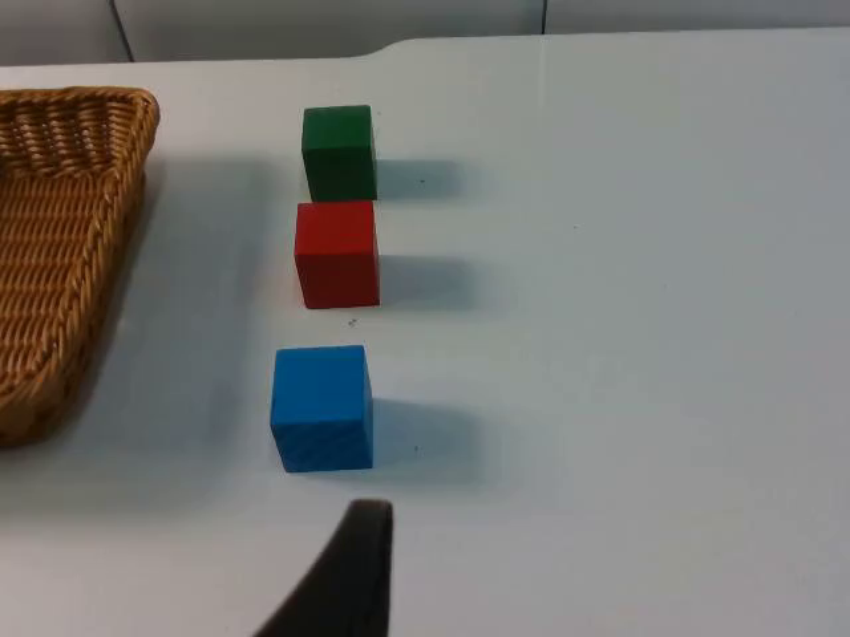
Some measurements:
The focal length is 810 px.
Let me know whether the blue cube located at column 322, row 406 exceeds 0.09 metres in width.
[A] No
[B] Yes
[A]
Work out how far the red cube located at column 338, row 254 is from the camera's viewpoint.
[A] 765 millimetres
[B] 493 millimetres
[B]
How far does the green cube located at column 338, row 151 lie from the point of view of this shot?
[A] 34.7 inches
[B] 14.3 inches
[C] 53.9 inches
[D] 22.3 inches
[D]
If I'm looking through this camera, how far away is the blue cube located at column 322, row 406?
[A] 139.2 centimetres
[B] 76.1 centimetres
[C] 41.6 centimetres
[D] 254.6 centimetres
[C]
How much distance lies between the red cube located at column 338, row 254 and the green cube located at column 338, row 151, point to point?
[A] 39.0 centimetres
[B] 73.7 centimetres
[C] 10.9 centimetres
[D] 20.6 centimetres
[C]
